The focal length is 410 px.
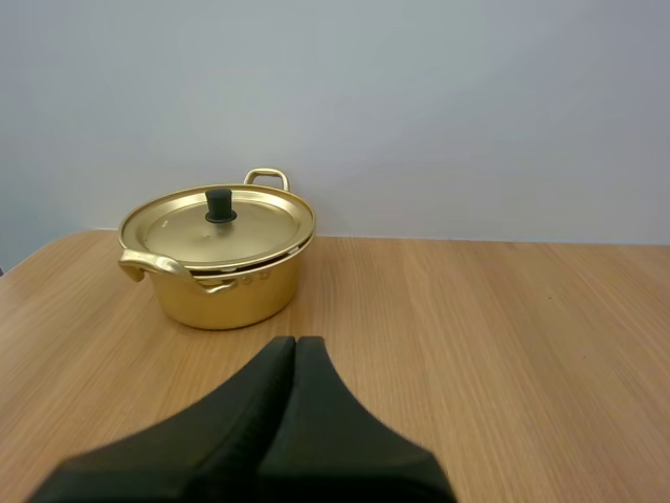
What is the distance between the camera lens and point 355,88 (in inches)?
16.61

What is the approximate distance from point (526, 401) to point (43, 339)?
1.247 feet

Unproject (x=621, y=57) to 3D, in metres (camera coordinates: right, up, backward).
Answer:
(0.277, 0.193, -0.401)

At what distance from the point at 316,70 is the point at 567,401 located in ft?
1.207

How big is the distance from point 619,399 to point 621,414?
0.014 meters

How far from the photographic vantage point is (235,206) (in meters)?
0.390

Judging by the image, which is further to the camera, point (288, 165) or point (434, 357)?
point (288, 165)

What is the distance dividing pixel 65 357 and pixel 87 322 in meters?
0.044

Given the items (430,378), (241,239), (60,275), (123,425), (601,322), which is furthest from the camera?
(60,275)

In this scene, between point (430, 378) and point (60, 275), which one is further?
point (60, 275)

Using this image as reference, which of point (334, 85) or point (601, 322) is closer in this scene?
point (601, 322)

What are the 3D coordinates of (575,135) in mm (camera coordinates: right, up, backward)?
(254, 125, -441)

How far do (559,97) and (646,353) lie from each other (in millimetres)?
262

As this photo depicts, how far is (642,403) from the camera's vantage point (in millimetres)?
285

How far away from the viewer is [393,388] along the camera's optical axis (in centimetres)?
29.4

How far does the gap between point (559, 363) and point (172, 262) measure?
0.305 meters

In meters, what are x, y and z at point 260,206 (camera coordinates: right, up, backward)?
(-0.080, 0.042, -0.397)

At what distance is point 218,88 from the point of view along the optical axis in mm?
425

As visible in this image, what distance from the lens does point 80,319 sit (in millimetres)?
355

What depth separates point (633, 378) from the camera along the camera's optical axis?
0.999 ft

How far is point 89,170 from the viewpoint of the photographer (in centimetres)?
47.3

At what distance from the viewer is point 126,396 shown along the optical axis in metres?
0.282

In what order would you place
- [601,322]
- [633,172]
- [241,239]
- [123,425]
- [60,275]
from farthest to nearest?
[633,172], [60,275], [601,322], [241,239], [123,425]
